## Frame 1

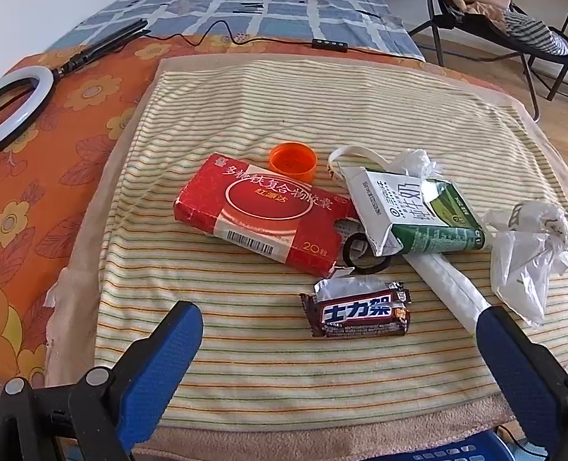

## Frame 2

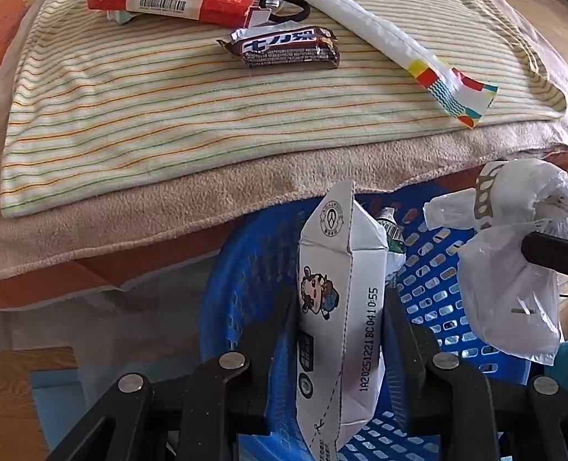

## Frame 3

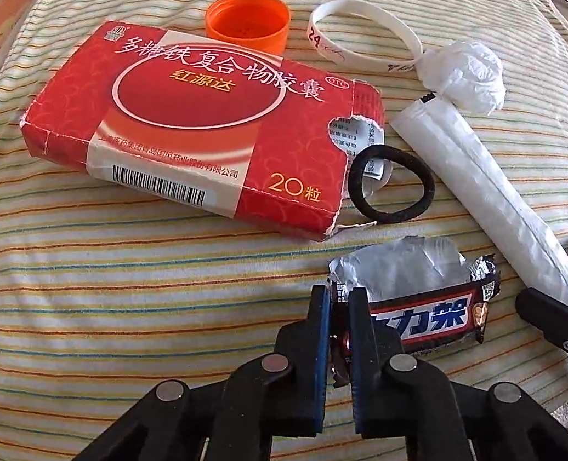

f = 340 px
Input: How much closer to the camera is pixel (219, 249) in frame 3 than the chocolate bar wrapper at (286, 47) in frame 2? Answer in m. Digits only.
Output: 0.064
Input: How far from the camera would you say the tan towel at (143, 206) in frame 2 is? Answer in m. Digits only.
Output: 0.172
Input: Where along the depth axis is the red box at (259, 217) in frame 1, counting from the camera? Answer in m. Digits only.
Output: 0.266
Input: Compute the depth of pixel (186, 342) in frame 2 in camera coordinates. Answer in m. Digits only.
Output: 0.429
